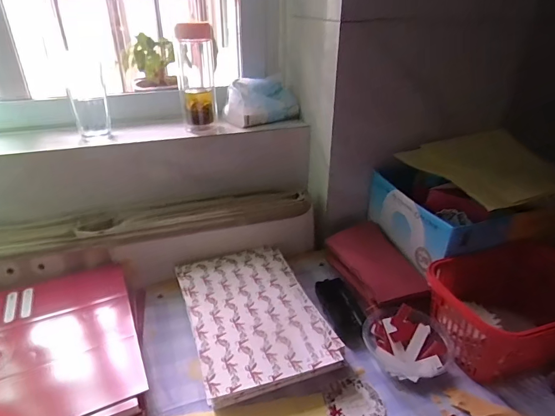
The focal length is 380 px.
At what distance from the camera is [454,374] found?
52.1 centimetres

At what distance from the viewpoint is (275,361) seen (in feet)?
1.610

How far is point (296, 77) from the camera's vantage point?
78.3 cm

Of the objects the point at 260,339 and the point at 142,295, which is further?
the point at 142,295

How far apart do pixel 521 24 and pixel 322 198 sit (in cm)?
42.6

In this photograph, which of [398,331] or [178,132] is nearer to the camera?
[398,331]

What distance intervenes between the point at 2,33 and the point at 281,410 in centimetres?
79.3

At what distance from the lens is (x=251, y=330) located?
53.6cm

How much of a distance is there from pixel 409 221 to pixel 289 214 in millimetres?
212

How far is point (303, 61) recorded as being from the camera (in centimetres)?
72.7

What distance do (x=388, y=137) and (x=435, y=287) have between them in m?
0.316

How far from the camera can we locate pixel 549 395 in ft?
1.633

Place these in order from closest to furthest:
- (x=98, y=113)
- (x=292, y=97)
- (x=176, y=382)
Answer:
(x=176, y=382) < (x=98, y=113) < (x=292, y=97)

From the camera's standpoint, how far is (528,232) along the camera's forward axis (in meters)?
0.617

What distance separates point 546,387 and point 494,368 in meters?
0.067

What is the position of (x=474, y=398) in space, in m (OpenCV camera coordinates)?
(0.247, 0.239, 0.482)

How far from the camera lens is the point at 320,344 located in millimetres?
511

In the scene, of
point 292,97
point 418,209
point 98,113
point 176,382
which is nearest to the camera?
point 176,382

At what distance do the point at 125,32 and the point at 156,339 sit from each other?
776 mm

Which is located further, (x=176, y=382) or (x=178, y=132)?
(x=178, y=132)

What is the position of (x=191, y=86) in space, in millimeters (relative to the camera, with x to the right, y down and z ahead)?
(-185, -261, 823)

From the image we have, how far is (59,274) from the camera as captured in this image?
626mm

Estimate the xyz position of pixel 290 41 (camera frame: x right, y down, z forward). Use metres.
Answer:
(0.026, -0.335, 0.777)
